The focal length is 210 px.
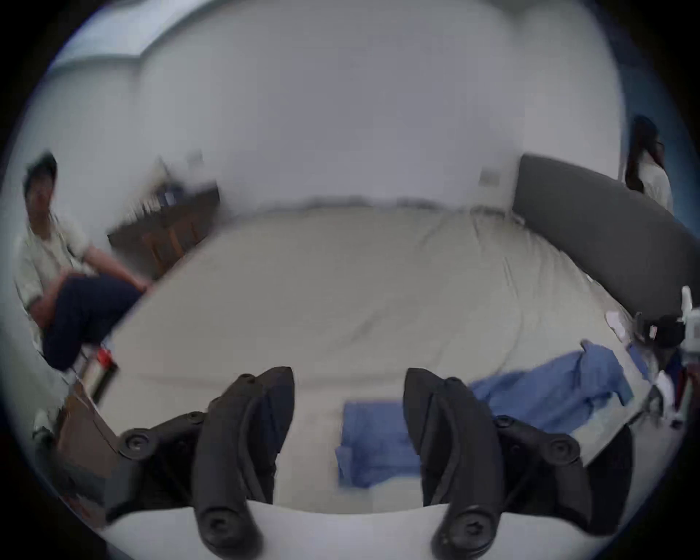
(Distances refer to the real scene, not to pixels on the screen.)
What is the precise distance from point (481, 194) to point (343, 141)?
1030 millimetres

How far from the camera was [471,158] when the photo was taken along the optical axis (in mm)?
1092

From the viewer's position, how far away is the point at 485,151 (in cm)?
104.7

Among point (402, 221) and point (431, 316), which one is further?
point (402, 221)

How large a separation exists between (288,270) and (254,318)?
0.240 m

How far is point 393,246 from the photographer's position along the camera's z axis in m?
0.835

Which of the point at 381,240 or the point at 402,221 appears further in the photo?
the point at 402,221

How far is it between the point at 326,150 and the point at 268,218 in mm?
576

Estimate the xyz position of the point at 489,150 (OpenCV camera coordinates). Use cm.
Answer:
(96.7, -90.4, 103.4)

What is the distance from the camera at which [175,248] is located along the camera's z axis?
37.61 inches

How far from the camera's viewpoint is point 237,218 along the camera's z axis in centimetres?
143.7

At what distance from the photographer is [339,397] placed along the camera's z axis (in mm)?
330

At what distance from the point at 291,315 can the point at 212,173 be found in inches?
57.82

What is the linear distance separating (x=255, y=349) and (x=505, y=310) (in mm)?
667

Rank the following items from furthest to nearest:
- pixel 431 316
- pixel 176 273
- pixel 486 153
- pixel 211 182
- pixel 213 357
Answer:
1. pixel 211 182
2. pixel 486 153
3. pixel 176 273
4. pixel 431 316
5. pixel 213 357

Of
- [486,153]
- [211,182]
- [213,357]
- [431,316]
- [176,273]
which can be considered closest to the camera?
[213,357]

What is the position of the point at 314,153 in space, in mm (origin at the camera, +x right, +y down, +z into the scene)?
(-230, -824, 1166)

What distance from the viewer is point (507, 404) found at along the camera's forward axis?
268 mm

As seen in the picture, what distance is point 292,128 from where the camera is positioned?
3.489 feet

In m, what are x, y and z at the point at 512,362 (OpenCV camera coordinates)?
(0.365, 0.183, 0.348)

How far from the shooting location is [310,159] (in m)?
1.189

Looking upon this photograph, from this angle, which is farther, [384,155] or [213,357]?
[384,155]

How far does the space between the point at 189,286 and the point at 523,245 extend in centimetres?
160.5
